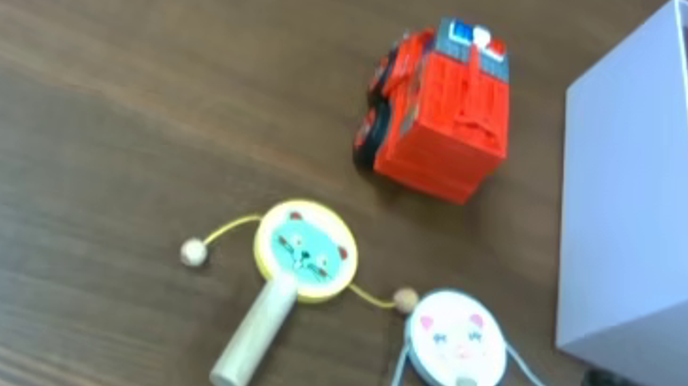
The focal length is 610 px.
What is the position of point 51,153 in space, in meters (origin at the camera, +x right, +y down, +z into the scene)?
(-0.134, -0.018, 0.268)

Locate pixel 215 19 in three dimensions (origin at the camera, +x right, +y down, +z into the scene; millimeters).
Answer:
(-74, -99, 344)

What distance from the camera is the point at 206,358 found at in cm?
25.3

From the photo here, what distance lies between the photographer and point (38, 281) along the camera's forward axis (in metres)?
0.240

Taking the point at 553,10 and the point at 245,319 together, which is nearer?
the point at 245,319

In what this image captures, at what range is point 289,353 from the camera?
0.269m

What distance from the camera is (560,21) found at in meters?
0.470

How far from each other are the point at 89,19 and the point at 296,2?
12.6 centimetres

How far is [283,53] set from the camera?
35.1 cm

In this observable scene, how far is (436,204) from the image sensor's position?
34.1cm

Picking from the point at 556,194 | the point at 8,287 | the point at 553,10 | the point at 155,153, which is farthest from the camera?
the point at 553,10

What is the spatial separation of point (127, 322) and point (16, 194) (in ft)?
0.246

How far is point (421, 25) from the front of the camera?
40.8 centimetres

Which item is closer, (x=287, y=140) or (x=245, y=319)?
(x=245, y=319)

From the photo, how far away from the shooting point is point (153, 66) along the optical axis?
0.312 m

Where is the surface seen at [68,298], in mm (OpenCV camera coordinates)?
(-113, 44, 242)

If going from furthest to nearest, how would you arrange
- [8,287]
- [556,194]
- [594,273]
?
[556,194]
[594,273]
[8,287]

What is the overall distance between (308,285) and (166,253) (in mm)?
65

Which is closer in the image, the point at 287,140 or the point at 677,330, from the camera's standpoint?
the point at 677,330

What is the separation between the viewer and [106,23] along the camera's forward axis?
313 mm

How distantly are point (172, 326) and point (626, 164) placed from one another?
241 mm

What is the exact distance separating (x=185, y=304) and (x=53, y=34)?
156 millimetres

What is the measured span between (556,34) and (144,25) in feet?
0.977
